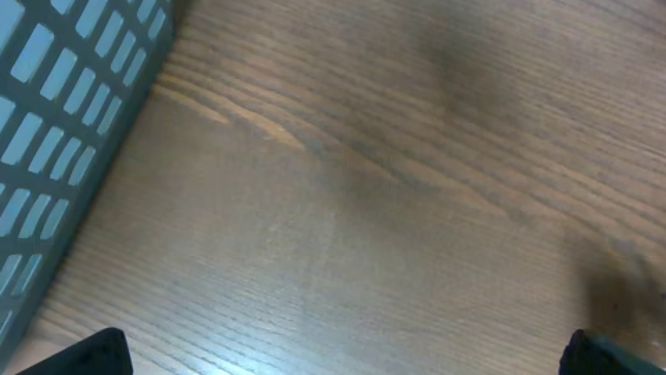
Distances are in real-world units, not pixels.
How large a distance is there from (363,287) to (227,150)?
0.145 meters

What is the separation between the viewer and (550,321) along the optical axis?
0.322 meters

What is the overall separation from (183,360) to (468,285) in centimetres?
21.2

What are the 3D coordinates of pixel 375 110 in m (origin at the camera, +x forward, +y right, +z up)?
(0.352, 0.034, 0.060)

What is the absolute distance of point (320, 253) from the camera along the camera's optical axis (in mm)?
331

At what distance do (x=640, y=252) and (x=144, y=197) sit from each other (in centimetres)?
37.6

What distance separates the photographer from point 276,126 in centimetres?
35.0

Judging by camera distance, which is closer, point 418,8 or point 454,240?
point 454,240

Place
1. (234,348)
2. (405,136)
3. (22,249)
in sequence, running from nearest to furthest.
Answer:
1. (22,249)
2. (234,348)
3. (405,136)

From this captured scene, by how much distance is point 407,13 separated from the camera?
1.209ft

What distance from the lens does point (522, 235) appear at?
334mm

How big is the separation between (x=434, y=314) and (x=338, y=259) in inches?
3.15

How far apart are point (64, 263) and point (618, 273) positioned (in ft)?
1.345

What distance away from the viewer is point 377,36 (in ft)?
1.195

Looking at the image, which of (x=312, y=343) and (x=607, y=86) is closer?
(x=312, y=343)

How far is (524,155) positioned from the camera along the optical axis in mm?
346

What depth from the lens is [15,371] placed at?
0.315 m

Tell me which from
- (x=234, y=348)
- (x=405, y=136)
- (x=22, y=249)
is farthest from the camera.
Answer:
(x=405, y=136)

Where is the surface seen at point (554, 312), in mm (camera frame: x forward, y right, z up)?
(323, 163, -92)

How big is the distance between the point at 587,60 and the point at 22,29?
0.380 m

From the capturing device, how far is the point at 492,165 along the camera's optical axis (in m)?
0.344

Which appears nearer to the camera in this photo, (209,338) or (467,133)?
(209,338)

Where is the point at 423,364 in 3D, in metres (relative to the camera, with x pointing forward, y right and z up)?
(0.316, 0.064, -0.127)
